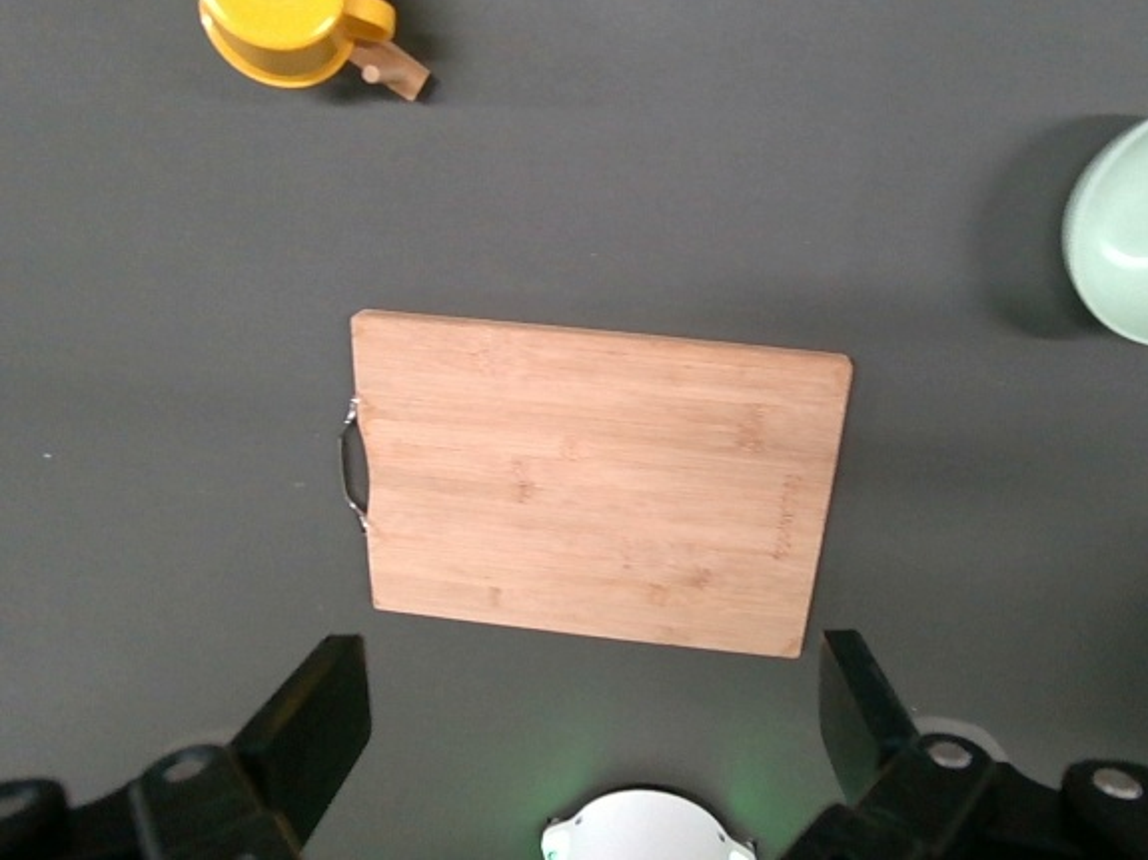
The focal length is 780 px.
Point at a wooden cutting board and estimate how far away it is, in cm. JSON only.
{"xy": [595, 487], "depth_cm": 54.3}
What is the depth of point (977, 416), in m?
0.51
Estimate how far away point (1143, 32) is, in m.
0.42
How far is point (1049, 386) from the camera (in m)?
0.50
